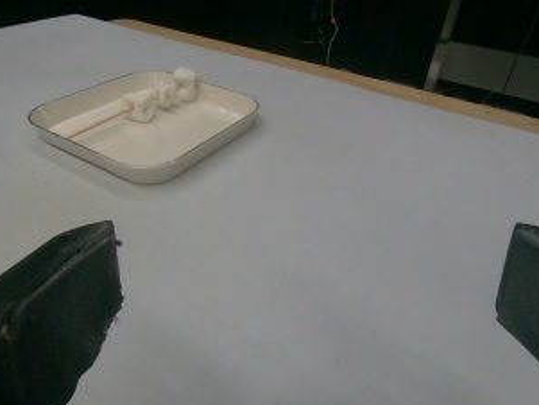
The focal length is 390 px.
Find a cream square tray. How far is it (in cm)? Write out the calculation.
Position in the image: (149, 151)
Edge pixels: (70, 153), (243, 95)
Size in the image = √((243 - 70)² + (153 - 95)²) = 182 px
Physical size ≈ 15.7 cm
Depth = focal length × physical size / size in the image = 390 × 15.7 / 182 = 33.6 cm
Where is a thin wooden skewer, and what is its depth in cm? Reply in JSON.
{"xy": [95, 124], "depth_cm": 33.8}
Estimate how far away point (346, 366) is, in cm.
17.6
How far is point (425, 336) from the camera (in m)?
0.190
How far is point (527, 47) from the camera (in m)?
1.471
